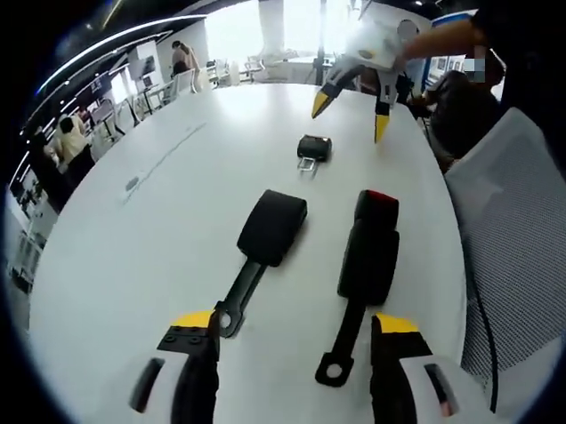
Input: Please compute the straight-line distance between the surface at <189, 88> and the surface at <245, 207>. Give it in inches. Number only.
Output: 116.1
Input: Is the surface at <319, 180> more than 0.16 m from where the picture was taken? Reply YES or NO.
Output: YES
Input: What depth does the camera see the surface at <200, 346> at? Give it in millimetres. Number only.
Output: 63
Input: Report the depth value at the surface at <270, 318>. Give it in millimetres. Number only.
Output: 147
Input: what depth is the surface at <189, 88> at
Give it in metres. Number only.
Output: 2.089
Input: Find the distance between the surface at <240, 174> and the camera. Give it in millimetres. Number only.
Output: 270
